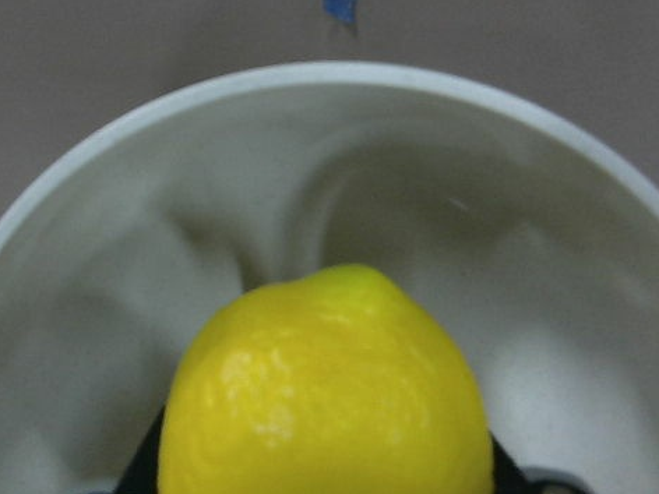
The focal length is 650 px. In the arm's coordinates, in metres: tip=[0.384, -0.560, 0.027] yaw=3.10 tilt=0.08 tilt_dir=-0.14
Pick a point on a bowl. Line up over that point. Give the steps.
Bowl: pixel (549, 257)
Where the gripper would land: (311, 385)
Error right in the picture ≈ 0.065 m
Error up in the picture ≈ 0.039 m
Picture right, in the arm's axes = (cos(yaw), sin(yaw)) = (cos(3.10), sin(3.10)) = (-0.999, 0.042)
Picture up, in the arm's axes = (-sin(yaw), cos(yaw)) = (-0.042, -0.999)
Move = error right * picture right + error up * picture up = 0.065 * (-0.999, 0.042) + 0.039 * (-0.042, -0.999) = (-0.067, -0.036) m
New position = tip + move = (0.384, -0.560) + (-0.067, -0.036) = (0.317, -0.596) m
Length of the move = sqrt((-0.067)^2 + (-0.036)^2) = 0.076 m
Lined up already (within 0.02 m)? 0.076 >= 0.02, so no
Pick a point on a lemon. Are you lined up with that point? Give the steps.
Lemon: pixel (326, 406)
Where the gripper would land: (311, 385)
Error right in the picture ≈ 0.004 m
Error up in the picture ≈ 0.023 m (measured parallel to the ground, though from here the point appears below the landing spot)
Picture right, in the arm's axes = (cos(yaw), sin(yaw)) = (cos(3.10), sin(3.10)) = (-0.999, 0.042)
Picture up, in the arm's axes = (-sin(yaw), cos(yaw)) = (-0.042, -0.999)
Move = error right * picture right + error up * picture up = 0.004 * (-0.999, 0.042) + 0.023 * (-0.042, -0.999) = (-0.005, -0.023) m
New position = tip + move = (0.384, -0.560) + (-0.005, -0.023) = (0.379, -0.583) m
Length of the move = sqrt((-0.005)^2 + (-0.023)^2) = 0.024 m
Lined up (within 0.02 m)? 0.024 >= 0.02, so no
